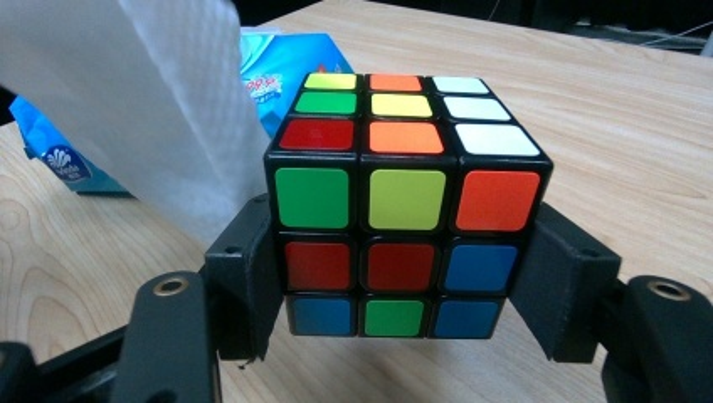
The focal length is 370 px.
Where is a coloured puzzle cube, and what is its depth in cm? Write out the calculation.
Location: (409, 168)
Endpoints: (272, 203), (536, 209)
Size in pixels = sqrt((536 - 272)^2 + (209 - 203)^2) = 264 px
Actual size: about 5.7 cm
Depth = focal length * actual size / size in pixels = 370 * 5.7 / 264 = 8.0 cm
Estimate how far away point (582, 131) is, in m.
0.25
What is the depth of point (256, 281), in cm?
7.2
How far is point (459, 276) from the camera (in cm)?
8.8
